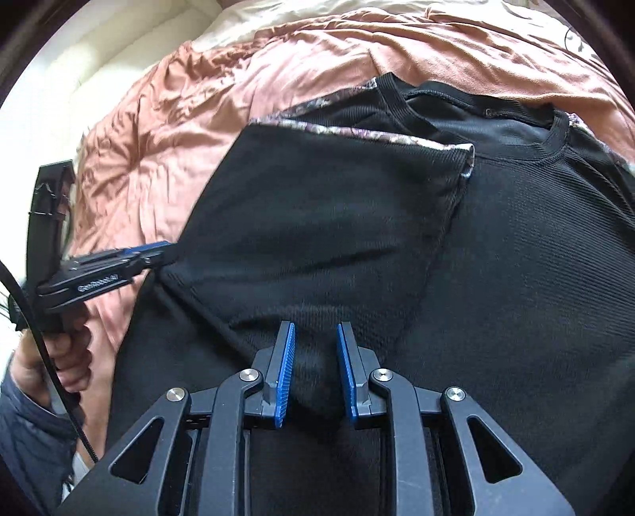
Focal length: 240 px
Question: What's the straight distance from the surface at [308, 139] over to the surface at [436, 444] (metres)? Format: JSON
Answer: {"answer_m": 0.226}

Question: Quick one: depth of the surface at [436, 444] (metres)? Format: JSON
Answer: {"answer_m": 0.062}

Question: camera to the surface at [461, 137] distance pls
Use metres. Format: JSON
Answer: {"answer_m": 0.141}

Question: the surface at [396, 385] further from lens than the surface at [100, 204]
Format: JSON
Answer: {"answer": false}

Question: Distance of the surface at [102, 233] relative to the surface at [406, 232] (metres)? Format: JSON
Answer: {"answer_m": 0.526}

Question: Which is the more faraway one, the surface at [308, 139] or the surface at [102, 233]? Format: JSON
Answer: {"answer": "surface at [102, 233]"}

Question: Need depth of the surface at [406, 232] from the camera. Use metres. Format: JSON
Answer: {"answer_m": 0.132}

